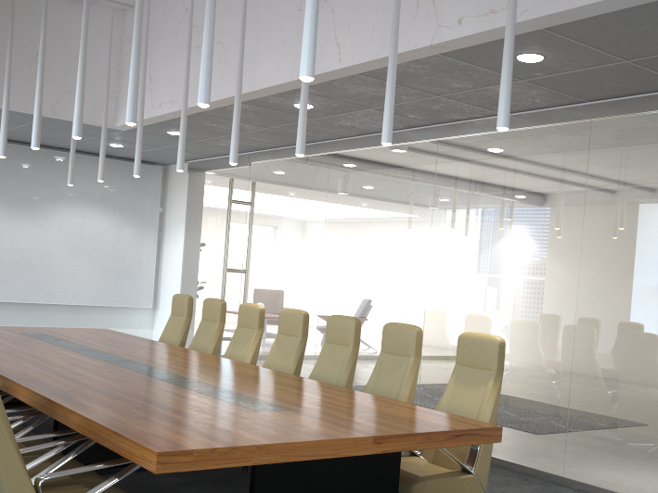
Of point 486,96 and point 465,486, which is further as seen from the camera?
point 486,96

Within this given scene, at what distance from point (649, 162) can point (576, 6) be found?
2.39 meters

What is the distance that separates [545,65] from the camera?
6411mm

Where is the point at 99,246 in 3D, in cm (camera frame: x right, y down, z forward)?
(-382, 0, 1387)

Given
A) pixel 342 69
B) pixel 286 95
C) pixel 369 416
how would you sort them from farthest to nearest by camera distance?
pixel 286 95
pixel 342 69
pixel 369 416

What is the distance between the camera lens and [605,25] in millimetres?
5374

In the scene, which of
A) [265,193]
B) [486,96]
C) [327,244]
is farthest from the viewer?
[265,193]

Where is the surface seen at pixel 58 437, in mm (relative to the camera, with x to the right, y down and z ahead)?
(-2172, 1543, 6608)

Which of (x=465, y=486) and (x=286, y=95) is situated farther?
(x=286, y=95)

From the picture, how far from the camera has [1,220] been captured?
1293 cm

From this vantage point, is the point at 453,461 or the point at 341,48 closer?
the point at 453,461

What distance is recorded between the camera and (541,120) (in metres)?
7.92

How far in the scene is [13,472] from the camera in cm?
385

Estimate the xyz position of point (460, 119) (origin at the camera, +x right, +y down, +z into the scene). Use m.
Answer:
(1.39, -1.34, 8.69)

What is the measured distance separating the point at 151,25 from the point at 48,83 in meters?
1.49

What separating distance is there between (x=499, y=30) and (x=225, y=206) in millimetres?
7788

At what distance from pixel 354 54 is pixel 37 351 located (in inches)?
148

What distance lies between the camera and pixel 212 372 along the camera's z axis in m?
6.69

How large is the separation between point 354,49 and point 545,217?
8.12 feet

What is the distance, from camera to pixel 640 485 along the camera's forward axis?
22.1ft

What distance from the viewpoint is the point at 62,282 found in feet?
44.3

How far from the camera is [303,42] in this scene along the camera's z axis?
3.80 meters

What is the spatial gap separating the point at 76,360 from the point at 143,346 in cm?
158
